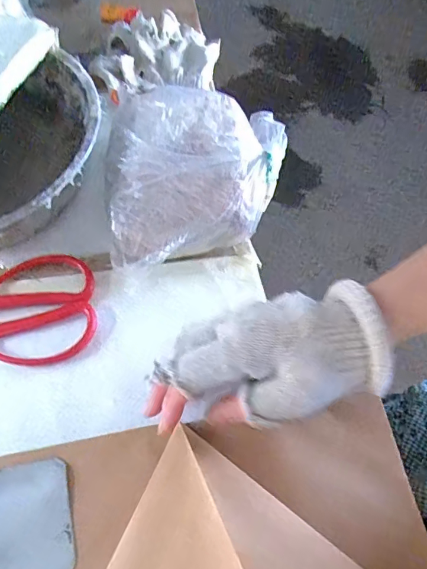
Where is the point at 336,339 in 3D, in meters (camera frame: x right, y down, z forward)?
(0.075, 0.034, 0.273)

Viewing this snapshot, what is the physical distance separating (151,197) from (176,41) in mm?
247

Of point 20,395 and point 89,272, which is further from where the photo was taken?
point 89,272

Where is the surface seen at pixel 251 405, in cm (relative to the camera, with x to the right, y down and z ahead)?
(2.3, 7.3, 27.0)

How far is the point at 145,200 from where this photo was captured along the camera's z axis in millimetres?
361

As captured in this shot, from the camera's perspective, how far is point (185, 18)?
561mm

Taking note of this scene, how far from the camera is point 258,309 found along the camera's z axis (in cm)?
28.5

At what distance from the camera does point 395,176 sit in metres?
1.36

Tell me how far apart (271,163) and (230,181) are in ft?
0.17

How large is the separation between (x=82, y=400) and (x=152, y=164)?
197 mm

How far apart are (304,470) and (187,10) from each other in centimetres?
54.3

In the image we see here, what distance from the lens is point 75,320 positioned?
1.222 ft

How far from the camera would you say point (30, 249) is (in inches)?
15.85

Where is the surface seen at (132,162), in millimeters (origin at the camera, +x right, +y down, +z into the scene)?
(-67, -101, 370)

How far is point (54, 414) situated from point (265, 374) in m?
0.17

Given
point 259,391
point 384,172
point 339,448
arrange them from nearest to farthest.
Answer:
point 259,391 < point 339,448 < point 384,172

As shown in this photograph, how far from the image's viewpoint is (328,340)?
0.892 feet

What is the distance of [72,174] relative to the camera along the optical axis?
0.35m

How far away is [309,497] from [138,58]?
462mm

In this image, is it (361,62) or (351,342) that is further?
(361,62)

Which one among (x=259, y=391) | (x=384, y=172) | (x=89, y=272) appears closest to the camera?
(x=259, y=391)

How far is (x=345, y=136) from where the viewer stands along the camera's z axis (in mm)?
1363

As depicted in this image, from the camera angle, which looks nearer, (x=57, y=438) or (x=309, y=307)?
(x=309, y=307)
